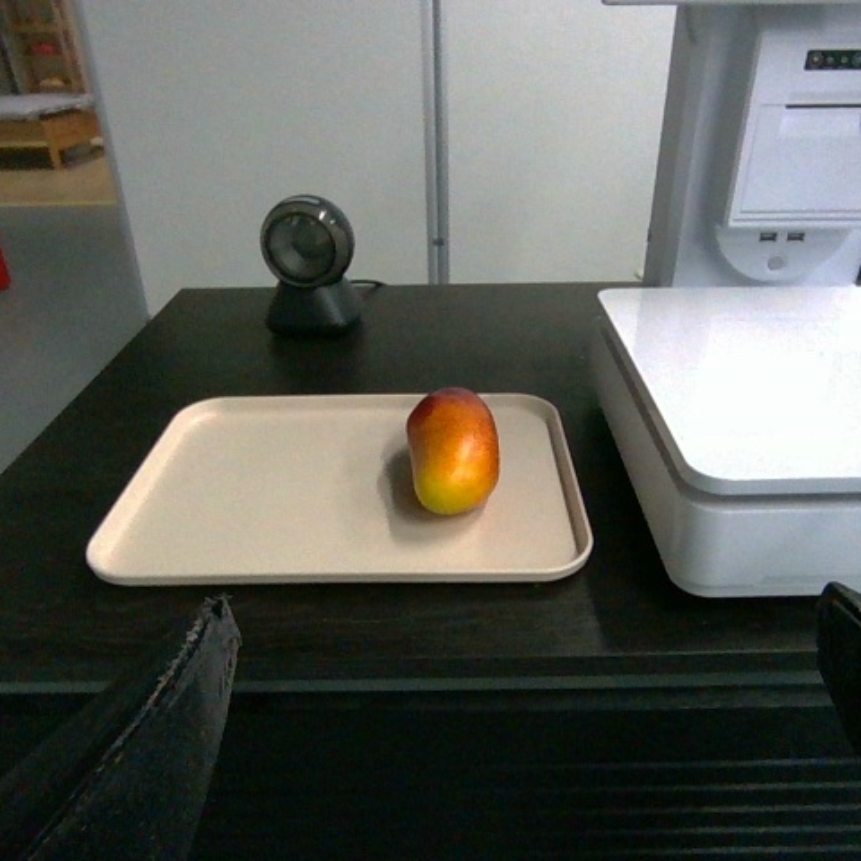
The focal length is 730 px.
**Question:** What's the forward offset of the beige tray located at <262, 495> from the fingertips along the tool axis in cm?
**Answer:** 33.0 cm

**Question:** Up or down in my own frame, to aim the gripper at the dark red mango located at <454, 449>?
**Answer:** Down

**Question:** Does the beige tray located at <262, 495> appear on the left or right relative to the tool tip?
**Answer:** Left

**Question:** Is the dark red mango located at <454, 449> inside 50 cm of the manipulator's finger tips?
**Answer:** Yep

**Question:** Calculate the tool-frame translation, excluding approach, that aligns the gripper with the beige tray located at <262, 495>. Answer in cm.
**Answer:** 13.8 cm left, 20.8 cm down

